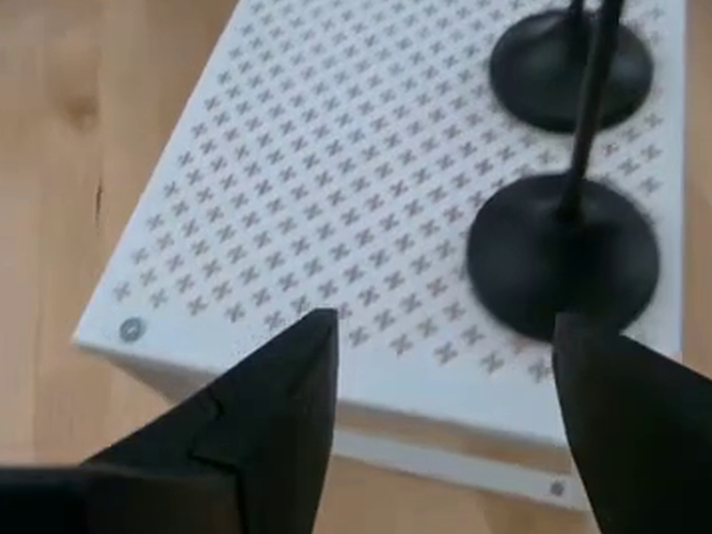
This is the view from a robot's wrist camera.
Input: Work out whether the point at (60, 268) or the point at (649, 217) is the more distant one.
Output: The point at (60, 268)
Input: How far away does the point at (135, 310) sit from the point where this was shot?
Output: About 0.251 m
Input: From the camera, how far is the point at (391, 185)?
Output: About 0.259 m
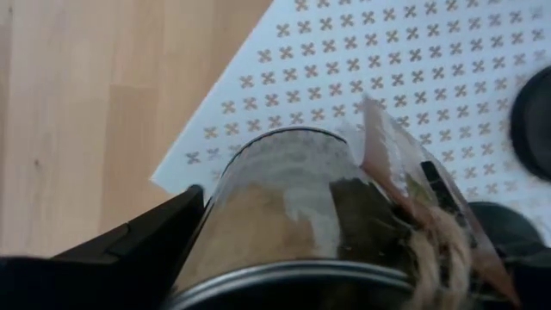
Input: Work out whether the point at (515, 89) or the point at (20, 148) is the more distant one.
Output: The point at (20, 148)
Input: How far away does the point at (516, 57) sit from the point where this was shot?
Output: About 0.149 m
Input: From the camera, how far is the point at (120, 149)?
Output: About 0.275 m
